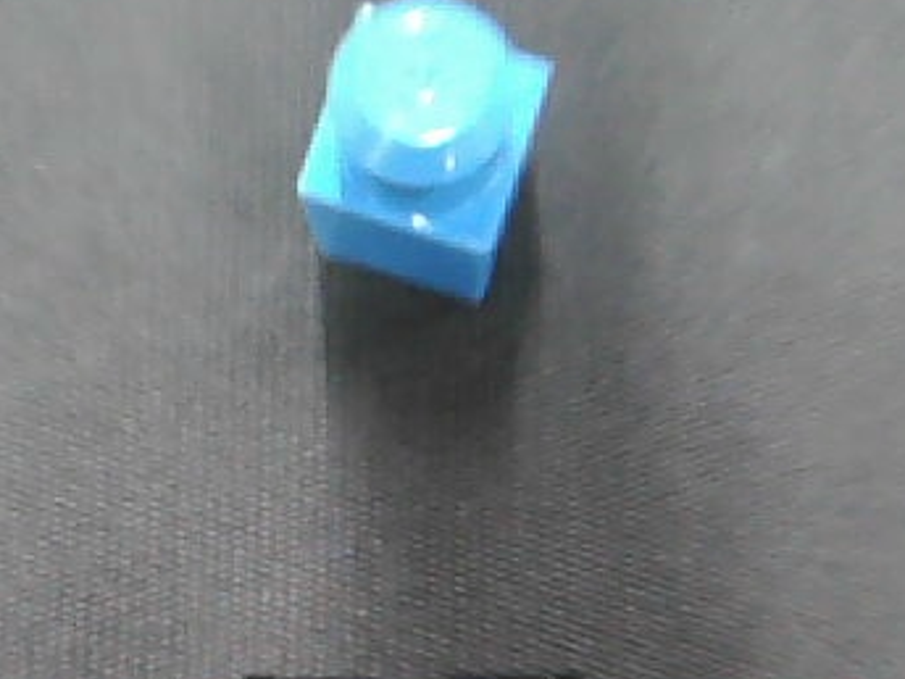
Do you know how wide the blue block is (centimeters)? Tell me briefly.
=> I'd estimate 3.4cm.
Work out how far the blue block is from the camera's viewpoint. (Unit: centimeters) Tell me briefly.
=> I'd estimate 19.7cm.
